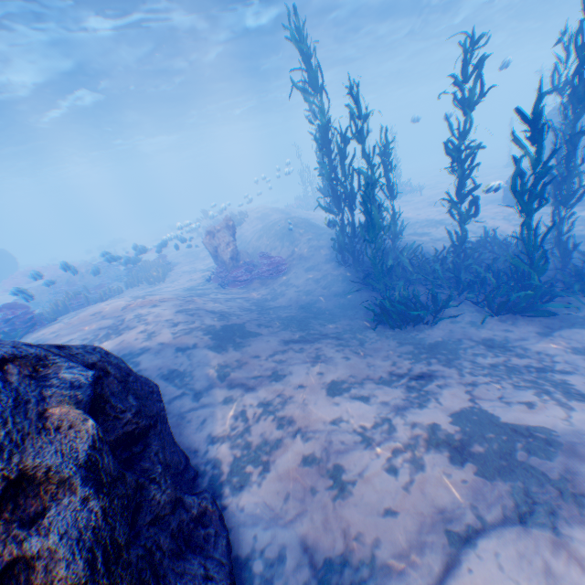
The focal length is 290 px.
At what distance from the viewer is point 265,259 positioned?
1263 centimetres

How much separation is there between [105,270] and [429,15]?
1213 inches

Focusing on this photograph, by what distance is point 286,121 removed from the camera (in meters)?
53.5

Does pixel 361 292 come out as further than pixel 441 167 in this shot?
No

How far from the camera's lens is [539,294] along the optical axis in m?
6.94

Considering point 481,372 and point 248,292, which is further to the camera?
point 248,292

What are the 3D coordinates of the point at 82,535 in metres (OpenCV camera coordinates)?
(-1.25, 1.45, 1.74)

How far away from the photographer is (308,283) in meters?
11.0

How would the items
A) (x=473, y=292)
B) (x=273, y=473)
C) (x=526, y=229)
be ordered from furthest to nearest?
(x=473, y=292) → (x=526, y=229) → (x=273, y=473)

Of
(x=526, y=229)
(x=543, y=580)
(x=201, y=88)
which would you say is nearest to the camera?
(x=543, y=580)

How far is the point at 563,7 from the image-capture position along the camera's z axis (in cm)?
2828

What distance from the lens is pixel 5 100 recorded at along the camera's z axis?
63.8 feet

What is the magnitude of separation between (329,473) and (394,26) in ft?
102

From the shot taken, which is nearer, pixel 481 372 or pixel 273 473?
pixel 273 473

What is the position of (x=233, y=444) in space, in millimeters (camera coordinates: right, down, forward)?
(-834, 2152, 4137)

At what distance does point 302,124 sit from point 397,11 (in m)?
45.4

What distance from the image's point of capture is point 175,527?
8.84ft

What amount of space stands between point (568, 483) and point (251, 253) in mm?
14290

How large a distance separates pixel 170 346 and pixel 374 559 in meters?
5.07

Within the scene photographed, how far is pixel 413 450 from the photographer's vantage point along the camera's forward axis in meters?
3.47

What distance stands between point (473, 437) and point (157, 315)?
739 centimetres

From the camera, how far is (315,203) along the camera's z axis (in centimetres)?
2952

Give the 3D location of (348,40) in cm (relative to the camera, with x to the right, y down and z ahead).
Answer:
(452, -2025, 2352)
